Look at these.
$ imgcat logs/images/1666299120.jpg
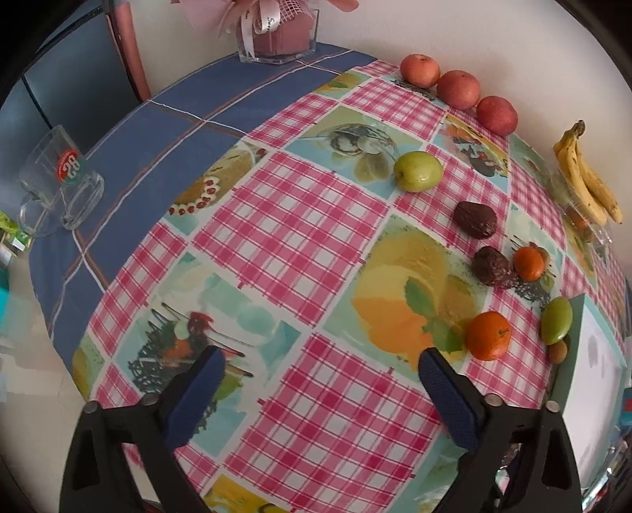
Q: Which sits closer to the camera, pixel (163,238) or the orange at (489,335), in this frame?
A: orange at (489,335)
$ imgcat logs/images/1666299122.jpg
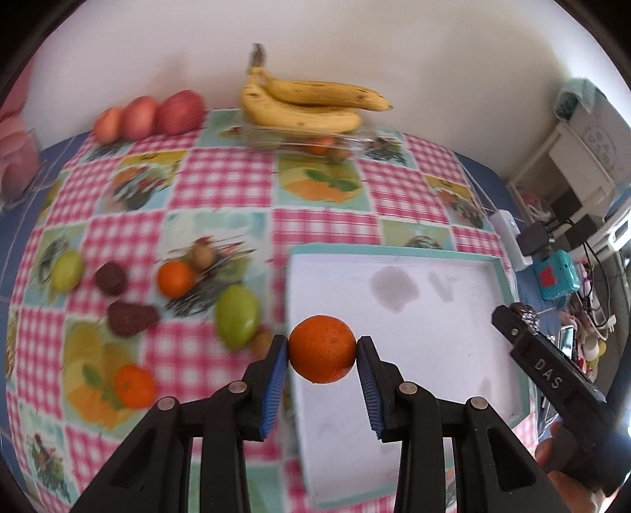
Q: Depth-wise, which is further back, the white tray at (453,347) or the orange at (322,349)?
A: white tray
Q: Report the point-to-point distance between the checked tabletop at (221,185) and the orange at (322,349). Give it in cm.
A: 23.2
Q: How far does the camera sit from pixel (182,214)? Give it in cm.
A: 22.8
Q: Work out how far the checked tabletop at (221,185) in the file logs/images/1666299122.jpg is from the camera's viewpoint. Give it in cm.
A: 25.2
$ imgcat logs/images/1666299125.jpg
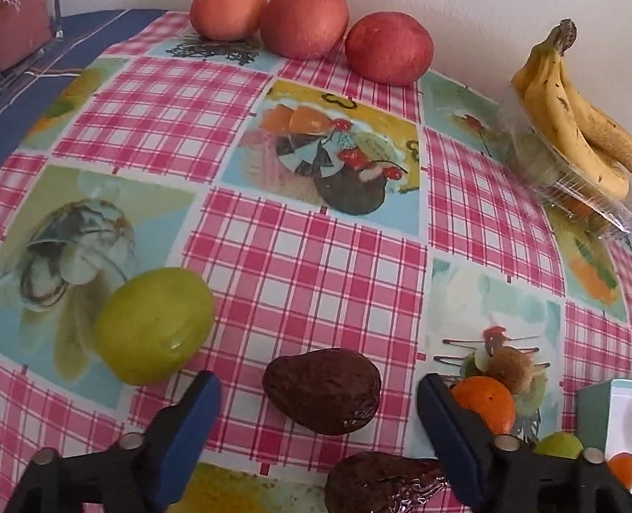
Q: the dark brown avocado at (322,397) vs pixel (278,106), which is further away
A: pixel (278,106)
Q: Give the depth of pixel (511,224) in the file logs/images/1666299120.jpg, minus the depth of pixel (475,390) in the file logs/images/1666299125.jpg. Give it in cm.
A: 8.4
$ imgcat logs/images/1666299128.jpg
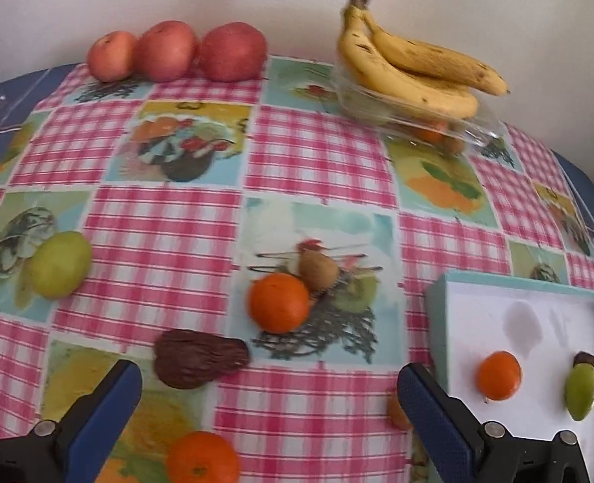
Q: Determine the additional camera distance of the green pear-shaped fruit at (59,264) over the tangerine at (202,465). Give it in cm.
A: 3.7
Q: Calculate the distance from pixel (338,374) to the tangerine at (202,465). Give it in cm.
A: 9.7
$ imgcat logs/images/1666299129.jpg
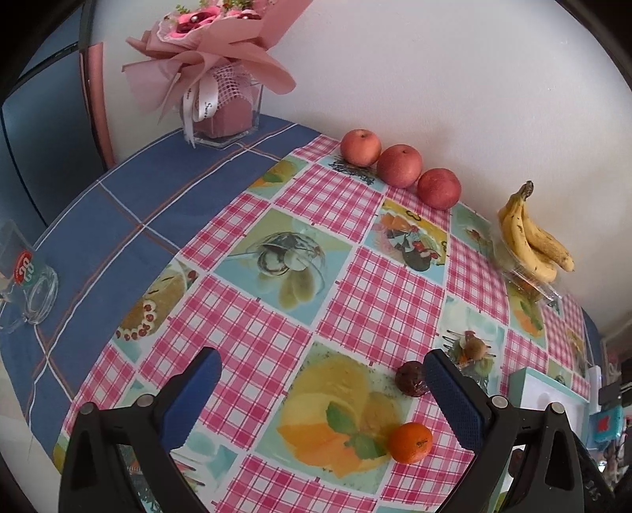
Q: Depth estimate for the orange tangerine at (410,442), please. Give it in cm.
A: 15.2
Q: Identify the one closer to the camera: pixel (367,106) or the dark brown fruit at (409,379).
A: dark brown fruit at (409,379)
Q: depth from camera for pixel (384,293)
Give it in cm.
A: 25.8
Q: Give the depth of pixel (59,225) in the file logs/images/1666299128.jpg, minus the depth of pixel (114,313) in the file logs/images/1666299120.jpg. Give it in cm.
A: 4.2
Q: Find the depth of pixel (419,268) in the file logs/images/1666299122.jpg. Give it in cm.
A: 26.6
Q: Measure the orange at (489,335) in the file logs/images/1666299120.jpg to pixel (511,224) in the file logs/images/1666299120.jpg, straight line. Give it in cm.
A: 15.6
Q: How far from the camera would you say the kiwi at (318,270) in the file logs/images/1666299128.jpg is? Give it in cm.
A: 18.5
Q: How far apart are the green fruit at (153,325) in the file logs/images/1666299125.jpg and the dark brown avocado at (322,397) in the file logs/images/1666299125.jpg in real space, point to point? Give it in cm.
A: 6.4
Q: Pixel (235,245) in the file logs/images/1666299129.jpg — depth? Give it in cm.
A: 25.4
